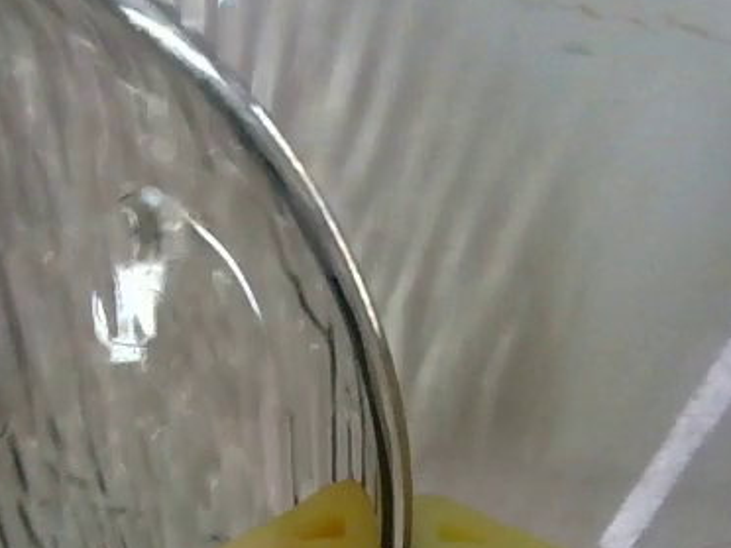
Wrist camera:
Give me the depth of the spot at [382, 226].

8.8 cm

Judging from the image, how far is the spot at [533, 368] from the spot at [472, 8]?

4.2 cm

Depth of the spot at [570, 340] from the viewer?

9.0 cm

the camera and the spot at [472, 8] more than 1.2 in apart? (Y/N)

Y

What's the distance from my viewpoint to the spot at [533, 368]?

9.2 cm

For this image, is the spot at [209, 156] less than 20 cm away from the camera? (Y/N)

Y

